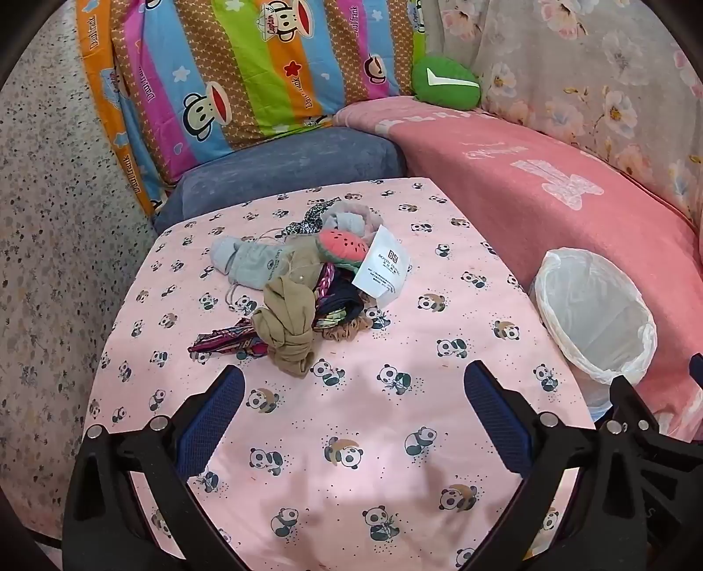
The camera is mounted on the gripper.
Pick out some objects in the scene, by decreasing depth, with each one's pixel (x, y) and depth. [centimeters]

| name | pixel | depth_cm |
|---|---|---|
| green cushion | [441, 81] | 97.8 |
| blue cushion | [321, 157] | 77.1 |
| white paper tag | [382, 274] | 32.3 |
| watermelon plush toy | [345, 249] | 30.3 |
| brown scrunchie | [348, 331] | 29.6 |
| khaki knotted cloth | [285, 323] | 24.9 |

